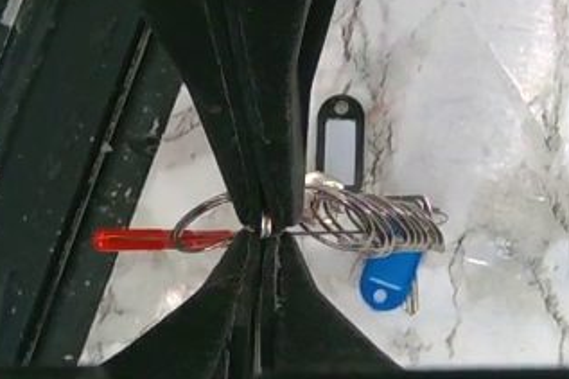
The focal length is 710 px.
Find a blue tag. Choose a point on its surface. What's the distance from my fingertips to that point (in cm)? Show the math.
Where the fingertips would meet: pixel (266, 248), depth ≈ 14.9 cm
Blue tag: pixel (388, 275), depth ≈ 31.2 cm
Ahead = object depth - fingertip depth = 31.2 - 14.9 = 16.3 cm
Right of the fingertips ≈ 4.7 cm
Down from the fingertips ≈ 3.4 cm
Distance = √(ahead² + right² + down²) = √(16.3² + 4.7² + 3.4²) = 17.3 cm
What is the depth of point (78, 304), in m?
0.336
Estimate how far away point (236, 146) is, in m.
0.128
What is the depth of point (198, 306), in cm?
10.3
